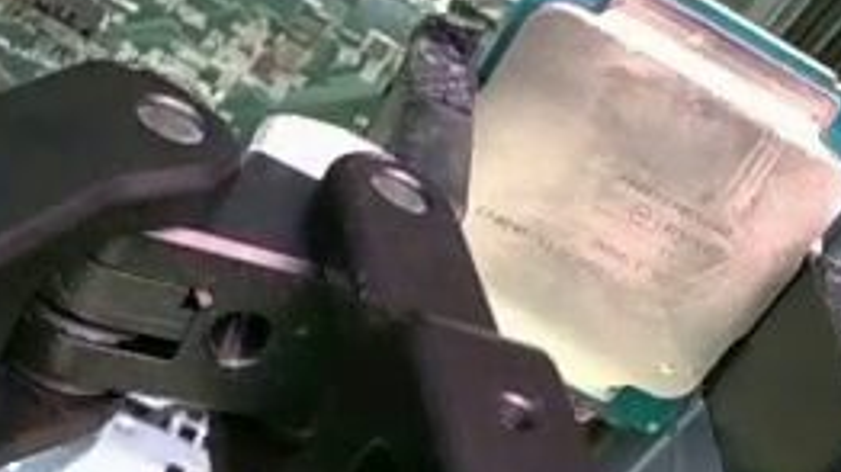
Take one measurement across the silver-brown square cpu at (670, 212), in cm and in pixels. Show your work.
True size ~ 4.2 cm
Edge pixels: (476, 95), (784, 281)
Apparent size = sqrt((784 - 476)**2 + (281 - 95)**2) = 360 px
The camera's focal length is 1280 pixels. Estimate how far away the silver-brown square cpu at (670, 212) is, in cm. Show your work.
Distance from the camera = focal length * true size / apparent size = 1280 * 4.2 / 360 = 14.9 cm
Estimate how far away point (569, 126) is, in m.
0.137
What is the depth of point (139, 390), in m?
0.102
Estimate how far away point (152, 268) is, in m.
0.098
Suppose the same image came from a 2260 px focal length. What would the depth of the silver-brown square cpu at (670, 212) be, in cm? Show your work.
Distance from the camera = focal length * true size / apparent size = 2260 * 4.2 / 360 = 26.4 cm
